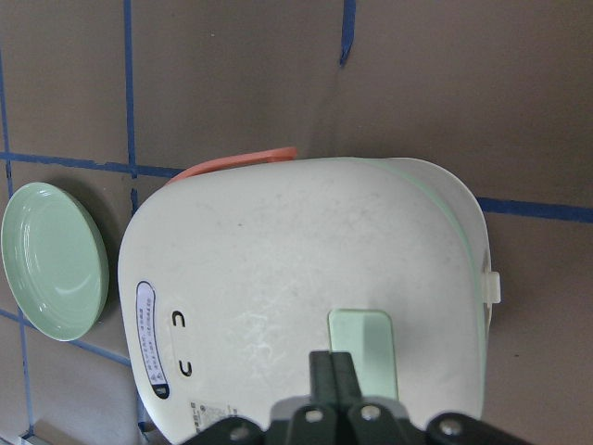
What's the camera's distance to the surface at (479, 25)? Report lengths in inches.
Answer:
11.7
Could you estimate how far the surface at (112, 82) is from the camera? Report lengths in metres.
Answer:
0.466
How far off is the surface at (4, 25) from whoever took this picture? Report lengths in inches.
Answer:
21.2
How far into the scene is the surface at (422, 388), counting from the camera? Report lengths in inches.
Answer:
6.5
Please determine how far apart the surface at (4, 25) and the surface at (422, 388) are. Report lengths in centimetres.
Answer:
64.4
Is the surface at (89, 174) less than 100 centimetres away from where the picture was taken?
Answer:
Yes
